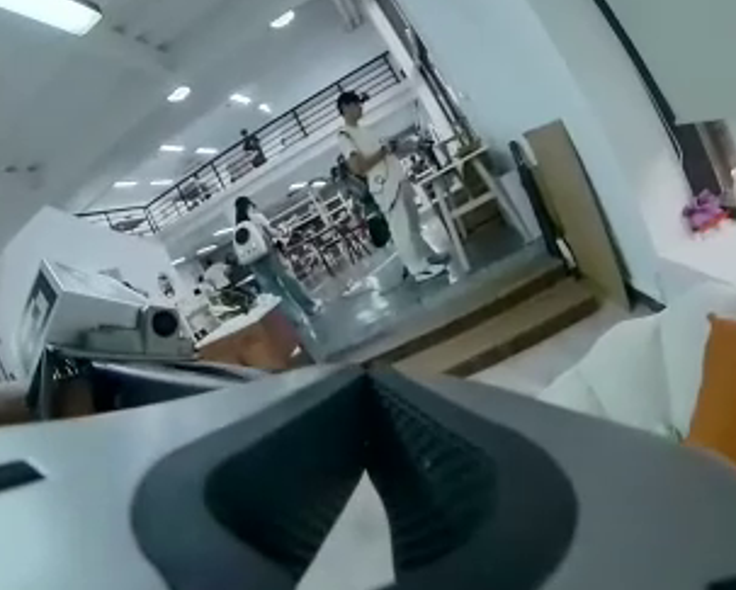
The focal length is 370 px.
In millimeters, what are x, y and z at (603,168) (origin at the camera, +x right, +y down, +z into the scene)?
(983, -472, 1296)

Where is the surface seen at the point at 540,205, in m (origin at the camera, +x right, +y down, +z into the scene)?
(1.187, -0.570, 2.322)

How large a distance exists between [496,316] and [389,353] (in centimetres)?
74.1

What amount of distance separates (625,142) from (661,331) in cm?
72.8

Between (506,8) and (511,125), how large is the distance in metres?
1.07

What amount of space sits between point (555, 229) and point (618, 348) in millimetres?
1593

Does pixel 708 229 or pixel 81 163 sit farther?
pixel 81 163

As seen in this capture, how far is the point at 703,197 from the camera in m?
1.08

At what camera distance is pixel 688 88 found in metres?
0.84

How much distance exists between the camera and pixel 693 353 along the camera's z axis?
2.501 feet

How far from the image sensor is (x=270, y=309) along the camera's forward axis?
273.1 centimetres

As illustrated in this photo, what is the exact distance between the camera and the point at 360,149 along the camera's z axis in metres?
2.91

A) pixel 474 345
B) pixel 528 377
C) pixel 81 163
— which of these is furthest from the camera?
pixel 81 163

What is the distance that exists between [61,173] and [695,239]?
4694mm

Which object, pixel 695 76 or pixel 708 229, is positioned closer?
pixel 695 76

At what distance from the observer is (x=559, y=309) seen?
6.459ft

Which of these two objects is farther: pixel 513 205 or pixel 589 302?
pixel 513 205

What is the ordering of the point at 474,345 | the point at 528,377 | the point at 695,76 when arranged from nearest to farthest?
the point at 695,76 < the point at 528,377 < the point at 474,345

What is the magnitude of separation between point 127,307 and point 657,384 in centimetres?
113.4

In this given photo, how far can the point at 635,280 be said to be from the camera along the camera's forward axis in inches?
63.53

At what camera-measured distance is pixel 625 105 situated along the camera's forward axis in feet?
3.50

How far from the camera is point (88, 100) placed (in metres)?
2.39

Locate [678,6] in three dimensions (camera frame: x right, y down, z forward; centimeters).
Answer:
(91.2, -75.2, 63.2)
